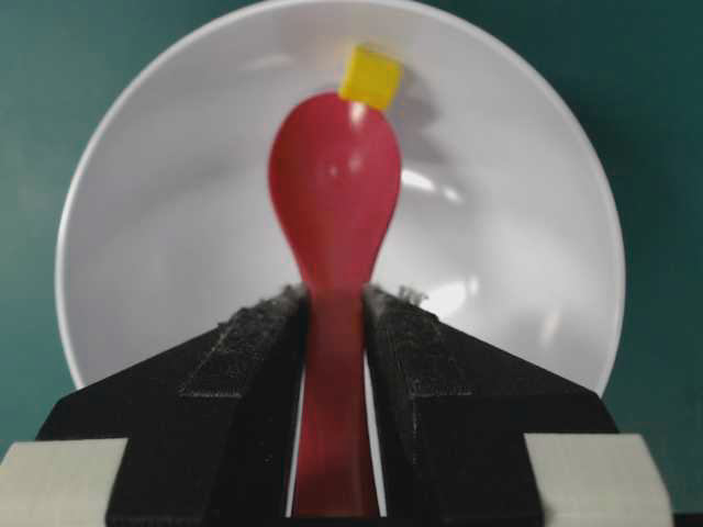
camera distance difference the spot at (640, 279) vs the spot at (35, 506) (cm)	17.4
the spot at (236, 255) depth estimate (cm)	24.1
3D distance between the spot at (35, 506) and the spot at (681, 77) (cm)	24.4
